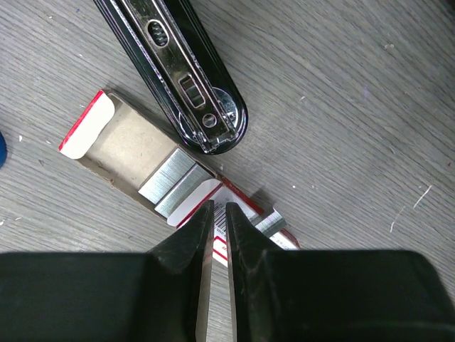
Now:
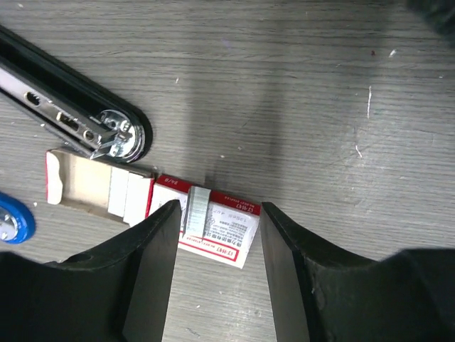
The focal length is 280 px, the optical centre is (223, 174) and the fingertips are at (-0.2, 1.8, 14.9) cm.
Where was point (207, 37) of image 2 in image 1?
[355, 77]
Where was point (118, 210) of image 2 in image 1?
[153, 195]
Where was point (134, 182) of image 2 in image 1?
[197, 175]
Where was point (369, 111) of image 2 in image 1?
[417, 202]
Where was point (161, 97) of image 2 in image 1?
[277, 104]
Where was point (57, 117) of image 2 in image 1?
[182, 76]
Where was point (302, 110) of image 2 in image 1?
[379, 180]
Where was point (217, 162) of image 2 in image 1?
[286, 190]
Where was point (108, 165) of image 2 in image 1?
[173, 143]
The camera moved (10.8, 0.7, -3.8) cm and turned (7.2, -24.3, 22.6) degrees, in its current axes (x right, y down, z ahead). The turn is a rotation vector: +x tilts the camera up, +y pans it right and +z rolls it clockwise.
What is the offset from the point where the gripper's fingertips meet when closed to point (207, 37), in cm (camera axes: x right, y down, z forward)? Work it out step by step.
Match in image 1: (355, 77)
Lens distortion: small
Without the rotation = (355, 77) rotated by (-7.2, 24.3, -22.6) degrees = (468, 10)
Disparity in x = 468 - 207 = 261 px
Pixels from centre = 468 - 223 = 245 px
Depth = (focal length * move right - pixels from centre * move ahead) / disparity = (280 * 10.8 - 245 * (-3.8)) / 261 = (3024 - (-931)) / 261 = 3955 / 261 = 15.2 cm
Right of the camera = (x - centre x) * depth / focal length = (207 - 223) * 15.2 / 280 = -0.9 cm
Down from the camera = (y - centre y) * depth / focal length = (37 - 174) * 15.2 / 280 = -7.4 cm
From the fingertips = (right, down, depth) - fingertips = (-0.9, -7.4, 15.2) - (-0.2, 1.8, 14.9) = (-0.7, -9.2, 0.3) cm
Between the fingers? no
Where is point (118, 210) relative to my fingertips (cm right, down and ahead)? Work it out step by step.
Match in image 1: (153, 195)
Lens distortion: small
Without the rotation = (153, 195) rotated by (-7.2, 24.3, -22.6) degrees = (291, 232)
Disparity in x = 291 - 118 = 173 px
Pixels from centre = 291 - 223 = 68 px
Depth = (focal length * move right - pixels from centre * move ahead) / disparity = (280 * 10.8 - 68 * (-3.8)) / 173 = (3024 - (-258.4)) / 173 = 3282.4 / 173 = 19.0 cm
Right of the camera = (x - centre x) * depth / focal length = (118 - 223) * 19.0 / 280 = -7.1 cm
Down from the camera = (y - centre y) * depth / focal length = (210 - 174) * 19.0 / 280 = 2.4 cm
From the fingertips = (right, down, depth) - fingertips = (-7.1, 2.4, 19.0) - (-0.2, 1.8, 14.9) = (-6.9, 0.6, 4.1) cm
Between the fingers? no
